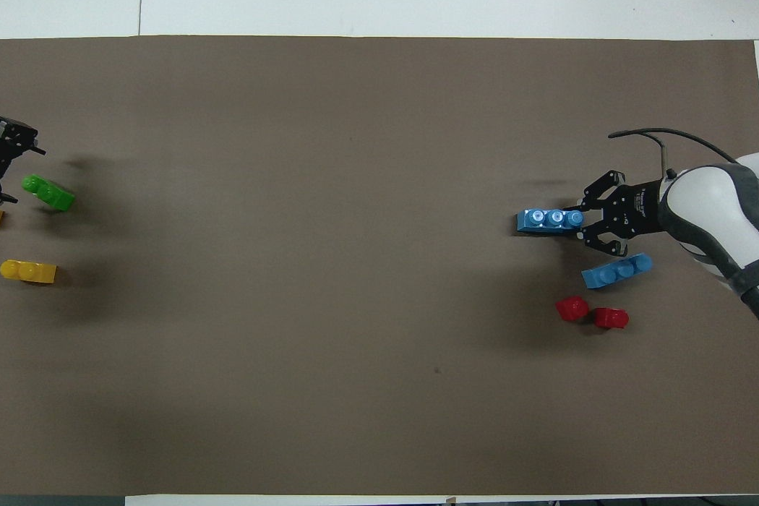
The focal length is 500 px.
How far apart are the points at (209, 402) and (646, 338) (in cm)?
74.7
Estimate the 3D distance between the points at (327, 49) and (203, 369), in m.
0.604
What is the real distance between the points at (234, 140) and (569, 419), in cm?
74.4
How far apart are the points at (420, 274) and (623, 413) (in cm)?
40.5
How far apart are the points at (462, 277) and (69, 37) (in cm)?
83.4
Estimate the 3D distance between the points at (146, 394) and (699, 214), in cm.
81.6
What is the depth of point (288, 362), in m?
0.839
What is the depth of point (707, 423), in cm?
81.9
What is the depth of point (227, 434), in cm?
81.8
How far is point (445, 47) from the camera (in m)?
0.896
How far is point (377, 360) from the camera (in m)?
0.840
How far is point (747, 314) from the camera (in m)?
0.844
